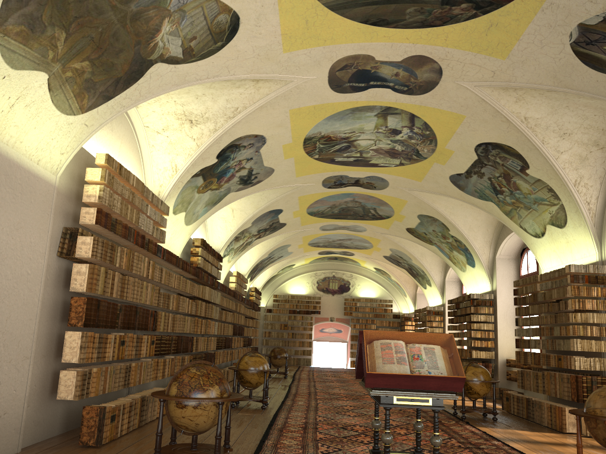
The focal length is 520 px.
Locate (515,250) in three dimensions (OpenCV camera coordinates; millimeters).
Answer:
(8093, 491, 20014)

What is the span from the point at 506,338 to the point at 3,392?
17.2 meters

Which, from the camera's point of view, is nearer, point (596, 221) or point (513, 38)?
point (513, 38)

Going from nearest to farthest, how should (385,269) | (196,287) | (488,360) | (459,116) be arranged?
(459,116), (196,287), (488,360), (385,269)

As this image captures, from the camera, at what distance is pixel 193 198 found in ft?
48.0

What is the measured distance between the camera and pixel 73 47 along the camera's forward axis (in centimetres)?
717

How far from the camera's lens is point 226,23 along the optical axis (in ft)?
28.5

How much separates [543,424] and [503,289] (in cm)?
809

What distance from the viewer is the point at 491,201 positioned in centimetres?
1622

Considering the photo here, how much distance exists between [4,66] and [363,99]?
803 centimetres

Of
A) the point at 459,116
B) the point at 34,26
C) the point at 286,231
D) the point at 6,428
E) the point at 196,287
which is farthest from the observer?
the point at 286,231

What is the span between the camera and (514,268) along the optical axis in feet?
66.3

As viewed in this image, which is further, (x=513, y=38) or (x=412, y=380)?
(x=513, y=38)

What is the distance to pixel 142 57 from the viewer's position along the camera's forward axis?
8.35 meters

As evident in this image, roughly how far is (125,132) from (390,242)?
729 inches

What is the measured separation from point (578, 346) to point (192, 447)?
9.14 m

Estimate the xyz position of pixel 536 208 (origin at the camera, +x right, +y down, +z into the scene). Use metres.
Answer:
(6.45, -0.79, 14.50)

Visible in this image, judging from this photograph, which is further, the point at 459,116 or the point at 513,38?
the point at 459,116

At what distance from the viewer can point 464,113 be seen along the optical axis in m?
12.4

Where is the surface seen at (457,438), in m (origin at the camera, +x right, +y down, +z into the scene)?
(3.03, 3.95, 10.27)

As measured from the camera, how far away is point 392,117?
13.4m

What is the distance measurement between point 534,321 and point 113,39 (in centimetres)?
1237

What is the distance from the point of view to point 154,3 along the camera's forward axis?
7507mm
